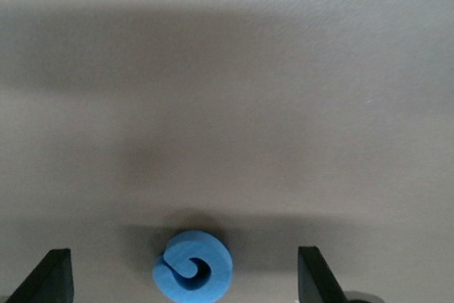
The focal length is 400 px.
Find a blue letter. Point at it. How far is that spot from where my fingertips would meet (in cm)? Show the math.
Where the fingertips would meet: at (184, 256), depth ~ 16.4 cm
Blue letter: at (193, 269), depth ~ 16.2 cm
Forward = object depth - fingertip depth = 16.2 - 16.4 = -0.2 cm
Right of the fingertips ~ 0.4 cm
Down from the fingertips ~ 0.5 cm
Distance = sqrt(forward**2 + right**2 + down**2) = sqrt((-0.2)**2 + 0.4**2 + 0.5**2) = 0.7 cm
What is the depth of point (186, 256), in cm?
16.0
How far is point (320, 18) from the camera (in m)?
0.142
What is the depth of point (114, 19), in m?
0.144
